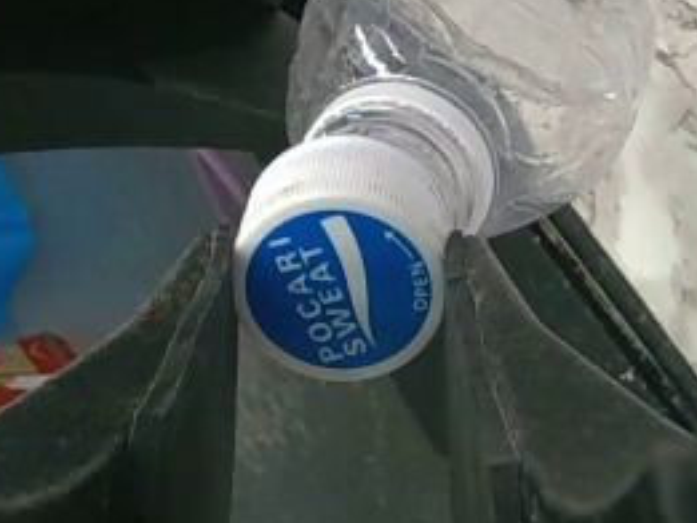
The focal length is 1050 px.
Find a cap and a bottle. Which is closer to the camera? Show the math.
Cap: pixel (345, 228), depth ≈ 13.1 cm
Bottle: pixel (463, 84), depth ≈ 19.1 cm
Depths: 13.1 < 19.1
Closer: cap
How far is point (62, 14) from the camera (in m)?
0.224
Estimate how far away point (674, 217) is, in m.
0.441
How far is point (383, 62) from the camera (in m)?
0.191
